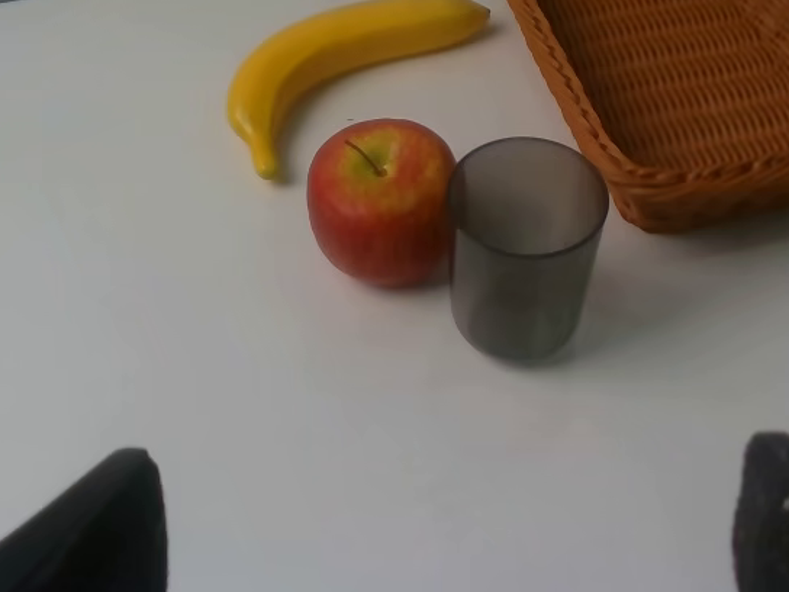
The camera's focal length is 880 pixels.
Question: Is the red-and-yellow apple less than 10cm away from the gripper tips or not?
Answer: No.

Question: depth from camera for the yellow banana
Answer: 54.1cm.

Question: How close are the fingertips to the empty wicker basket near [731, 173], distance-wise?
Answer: 33.1cm.

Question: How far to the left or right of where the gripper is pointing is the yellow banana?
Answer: 5.0cm to the left.

